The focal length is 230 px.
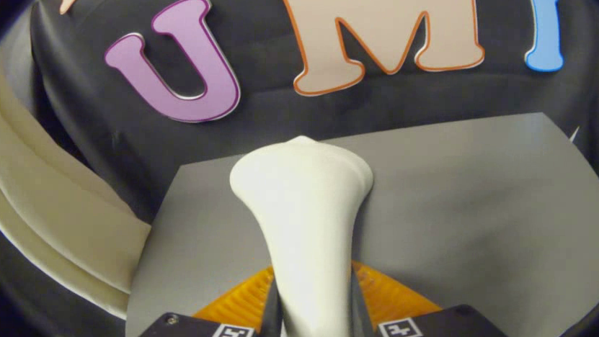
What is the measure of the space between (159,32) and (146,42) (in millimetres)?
45

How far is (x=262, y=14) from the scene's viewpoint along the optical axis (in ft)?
0.85

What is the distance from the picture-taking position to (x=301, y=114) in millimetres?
416

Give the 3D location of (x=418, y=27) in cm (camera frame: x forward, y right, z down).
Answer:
(24.7, 17.0, -24.1)

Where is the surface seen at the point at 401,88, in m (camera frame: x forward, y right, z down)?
(0.344, 0.171, -0.157)

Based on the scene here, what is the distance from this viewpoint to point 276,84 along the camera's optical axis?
365 mm

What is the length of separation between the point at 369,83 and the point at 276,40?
169 millimetres

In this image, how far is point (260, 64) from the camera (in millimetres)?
333

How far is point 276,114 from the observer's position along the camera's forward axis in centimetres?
42.0

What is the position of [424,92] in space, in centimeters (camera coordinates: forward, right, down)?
(34.3, 21.6, -15.4)

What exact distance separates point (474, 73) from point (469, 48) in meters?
0.06

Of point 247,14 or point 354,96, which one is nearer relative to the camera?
point 247,14

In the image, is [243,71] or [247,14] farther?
[243,71]

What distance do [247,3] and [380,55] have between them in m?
0.22

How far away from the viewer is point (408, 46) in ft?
0.91

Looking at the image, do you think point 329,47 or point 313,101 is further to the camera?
point 313,101

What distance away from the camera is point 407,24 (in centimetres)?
24.5

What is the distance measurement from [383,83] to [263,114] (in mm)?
225

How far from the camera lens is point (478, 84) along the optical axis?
30.3 centimetres

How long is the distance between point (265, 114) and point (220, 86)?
0.348 ft

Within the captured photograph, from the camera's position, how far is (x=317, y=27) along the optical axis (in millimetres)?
271
